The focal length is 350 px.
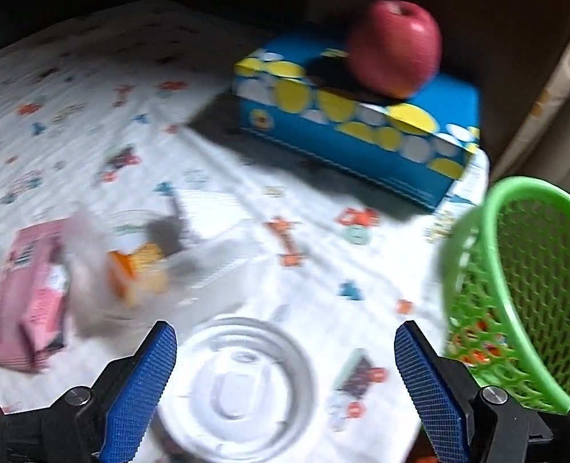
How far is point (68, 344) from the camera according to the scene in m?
0.206

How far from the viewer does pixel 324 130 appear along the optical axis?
310 mm

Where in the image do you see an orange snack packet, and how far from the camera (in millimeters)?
(138, 272), 217 millimeters

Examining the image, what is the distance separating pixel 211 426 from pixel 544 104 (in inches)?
29.63

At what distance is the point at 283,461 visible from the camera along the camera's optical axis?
0.182 metres

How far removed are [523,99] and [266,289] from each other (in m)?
0.356

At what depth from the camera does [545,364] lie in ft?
1.174

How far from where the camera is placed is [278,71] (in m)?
0.291

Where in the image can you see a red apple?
(395,39)

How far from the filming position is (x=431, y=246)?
29.6cm

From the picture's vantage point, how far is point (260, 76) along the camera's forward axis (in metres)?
0.292

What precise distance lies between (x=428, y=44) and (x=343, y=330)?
23.2cm

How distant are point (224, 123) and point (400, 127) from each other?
0.191m

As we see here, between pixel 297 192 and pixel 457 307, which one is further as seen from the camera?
pixel 297 192

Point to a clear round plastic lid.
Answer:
(241, 398)

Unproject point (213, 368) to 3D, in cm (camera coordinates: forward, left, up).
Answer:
(21.6, 4.7, -9.0)

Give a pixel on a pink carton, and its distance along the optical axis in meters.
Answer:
[25, 298], 0.198 meters

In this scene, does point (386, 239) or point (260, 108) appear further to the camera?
point (260, 108)

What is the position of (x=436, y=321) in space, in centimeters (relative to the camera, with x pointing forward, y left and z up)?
(24.5, -11.6, -6.8)

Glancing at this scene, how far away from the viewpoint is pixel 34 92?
375 millimetres
